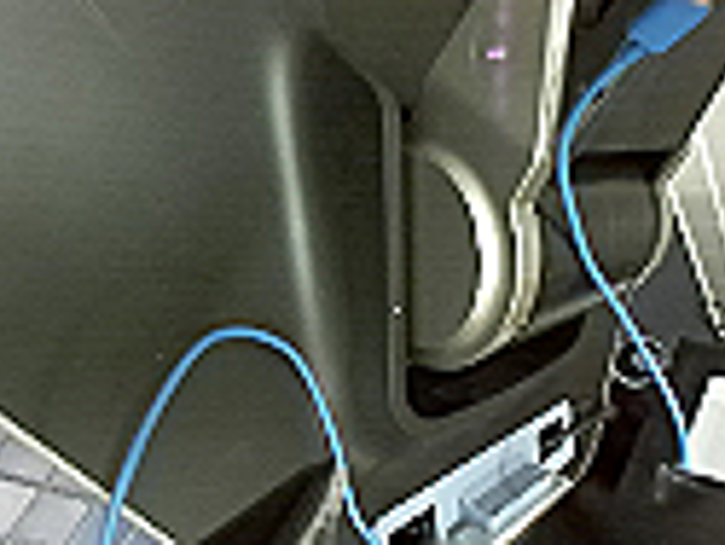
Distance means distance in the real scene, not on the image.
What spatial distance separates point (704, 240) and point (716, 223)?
0.098 m

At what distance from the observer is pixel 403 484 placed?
311mm

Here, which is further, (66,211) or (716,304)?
(716,304)

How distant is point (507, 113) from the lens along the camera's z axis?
22.0cm

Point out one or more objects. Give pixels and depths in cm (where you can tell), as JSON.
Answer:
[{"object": "silvery curved ring", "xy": [490, 263]}, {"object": "body casing", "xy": [136, 217], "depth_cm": 21.7}]

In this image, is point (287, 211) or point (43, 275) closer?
point (43, 275)

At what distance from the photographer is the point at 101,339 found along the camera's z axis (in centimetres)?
21.0

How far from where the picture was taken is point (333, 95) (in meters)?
0.250

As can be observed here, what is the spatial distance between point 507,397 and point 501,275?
0.138 meters

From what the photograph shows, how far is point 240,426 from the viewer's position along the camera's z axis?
24.7 centimetres

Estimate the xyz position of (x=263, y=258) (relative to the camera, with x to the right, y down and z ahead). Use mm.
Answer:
(-47, -7, 253)

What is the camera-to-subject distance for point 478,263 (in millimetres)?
229

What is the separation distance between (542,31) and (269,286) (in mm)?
163

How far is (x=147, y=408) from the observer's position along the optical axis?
221 millimetres

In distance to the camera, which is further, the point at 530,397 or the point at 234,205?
the point at 530,397

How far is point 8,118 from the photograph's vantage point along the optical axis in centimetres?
19.1

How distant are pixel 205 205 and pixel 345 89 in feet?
0.275

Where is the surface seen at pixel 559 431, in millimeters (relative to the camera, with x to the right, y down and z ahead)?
(163, 132, 416)
